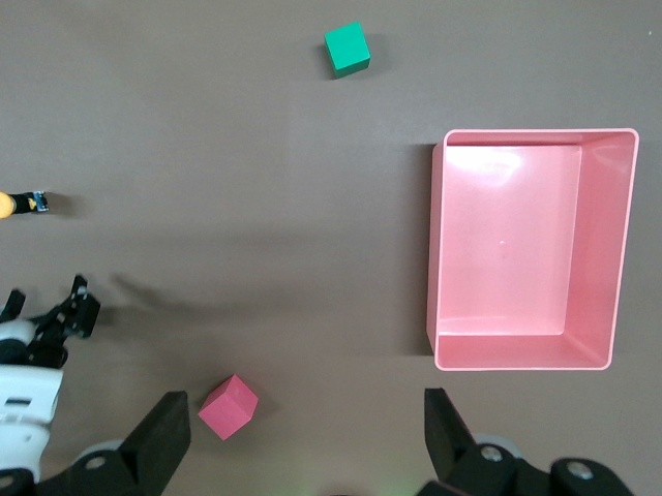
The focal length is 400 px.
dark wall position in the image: Not found
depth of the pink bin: 62.1 cm
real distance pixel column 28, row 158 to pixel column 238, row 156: 32.5 cm
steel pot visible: 0
